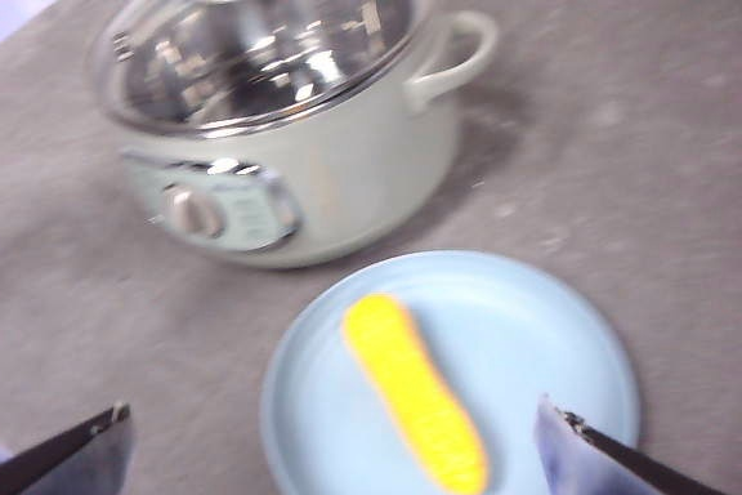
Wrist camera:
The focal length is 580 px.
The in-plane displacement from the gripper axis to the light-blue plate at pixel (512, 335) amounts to 11 centimetres to the right and 7 centimetres down.
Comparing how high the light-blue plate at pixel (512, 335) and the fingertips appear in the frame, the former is higher.
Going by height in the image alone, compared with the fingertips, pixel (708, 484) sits lower.
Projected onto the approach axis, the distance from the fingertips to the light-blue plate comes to 21 centimetres.
